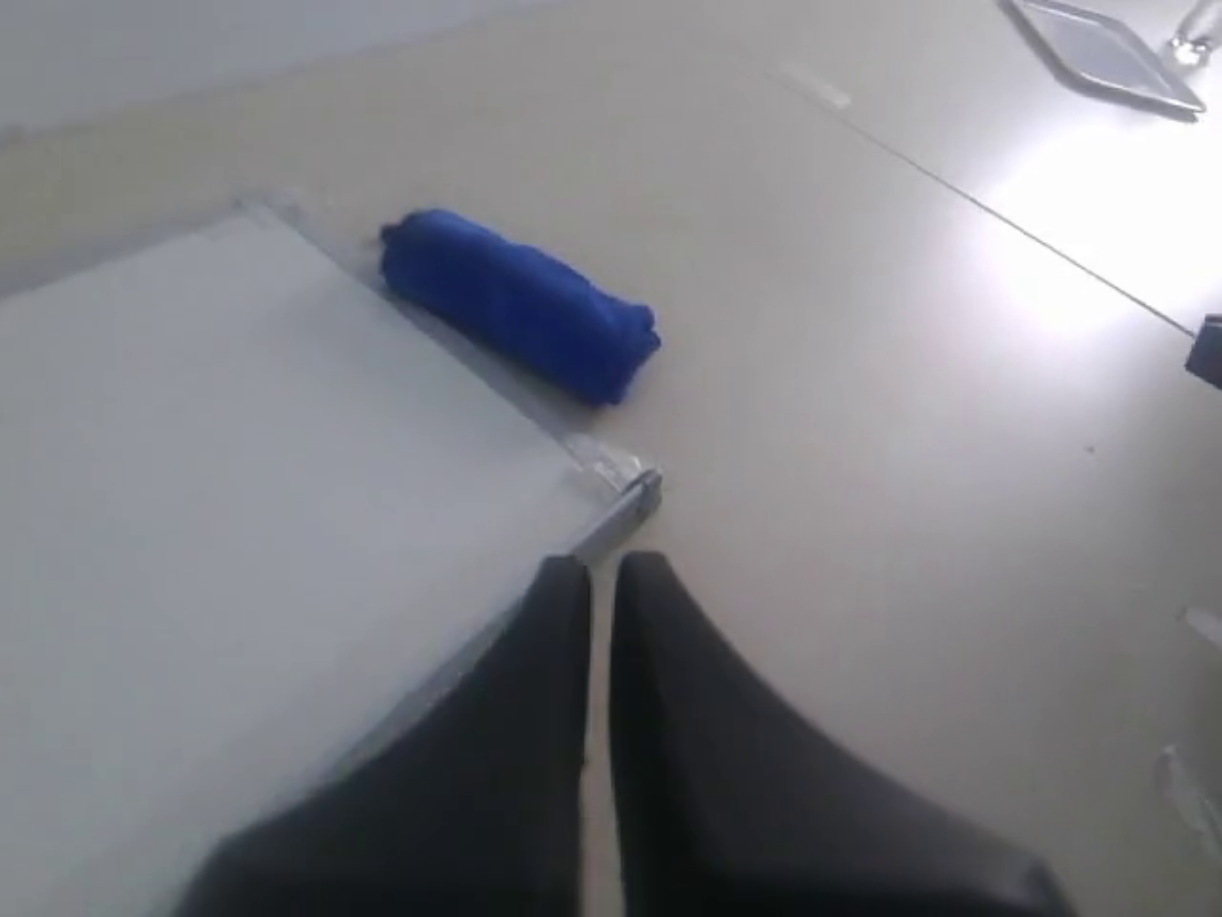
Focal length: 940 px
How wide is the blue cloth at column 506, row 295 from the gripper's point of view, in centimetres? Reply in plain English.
Edge to edge, the blue cloth at column 506, row 295 spans 6.0 centimetres.

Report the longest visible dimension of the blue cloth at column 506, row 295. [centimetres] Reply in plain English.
Taking its longest dimension, the blue cloth at column 506, row 295 measures about 17.2 centimetres.

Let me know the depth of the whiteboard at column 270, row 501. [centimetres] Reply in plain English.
From where the picture was taken, the whiteboard at column 270, row 501 is about 44.0 centimetres away.

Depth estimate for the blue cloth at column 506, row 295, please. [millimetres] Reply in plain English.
The distance from the camera to the blue cloth at column 506, row 295 is 515 millimetres.

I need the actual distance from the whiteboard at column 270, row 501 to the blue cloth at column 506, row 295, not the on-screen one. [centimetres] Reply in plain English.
The distance separating the whiteboard at column 270, row 501 and the blue cloth at column 506, row 295 is roughly 16.5 centimetres.

